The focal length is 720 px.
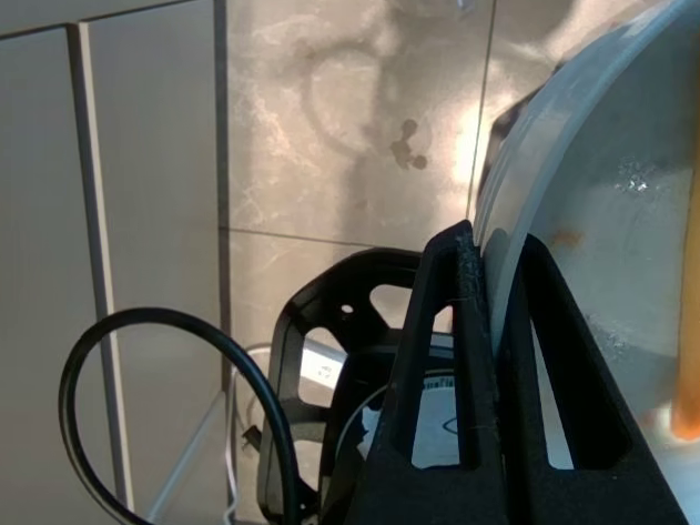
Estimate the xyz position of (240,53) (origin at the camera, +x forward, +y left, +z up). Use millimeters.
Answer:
(1050, 152, 293)

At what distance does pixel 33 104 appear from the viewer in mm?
598

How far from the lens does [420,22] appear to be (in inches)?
38.84

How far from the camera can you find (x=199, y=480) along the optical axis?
43.50 inches

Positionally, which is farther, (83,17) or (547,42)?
(547,42)

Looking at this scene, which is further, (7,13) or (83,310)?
(83,310)

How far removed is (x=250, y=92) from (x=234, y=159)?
0.105 m

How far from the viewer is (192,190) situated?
0.956 metres

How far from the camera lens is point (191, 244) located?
0.973 m

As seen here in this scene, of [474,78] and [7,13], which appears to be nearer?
[7,13]

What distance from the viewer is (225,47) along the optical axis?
3.435 ft

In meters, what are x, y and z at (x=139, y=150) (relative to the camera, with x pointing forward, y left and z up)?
(0.791, 0.219, 0.117)

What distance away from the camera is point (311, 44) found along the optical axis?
3.366 feet

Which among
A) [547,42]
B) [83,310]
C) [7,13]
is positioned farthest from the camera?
[547,42]

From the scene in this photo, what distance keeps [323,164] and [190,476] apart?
0.496 m

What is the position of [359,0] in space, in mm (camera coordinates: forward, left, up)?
(989, -15, 352)

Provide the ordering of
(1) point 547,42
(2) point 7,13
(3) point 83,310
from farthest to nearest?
(1) point 547,42
(3) point 83,310
(2) point 7,13

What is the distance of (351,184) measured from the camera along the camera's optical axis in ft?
3.617

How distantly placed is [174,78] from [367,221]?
38.2 centimetres

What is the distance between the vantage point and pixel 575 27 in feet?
3.114

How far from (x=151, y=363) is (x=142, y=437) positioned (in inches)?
3.51

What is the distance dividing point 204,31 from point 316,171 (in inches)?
10.72

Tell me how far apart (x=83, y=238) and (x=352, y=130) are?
18.73 inches
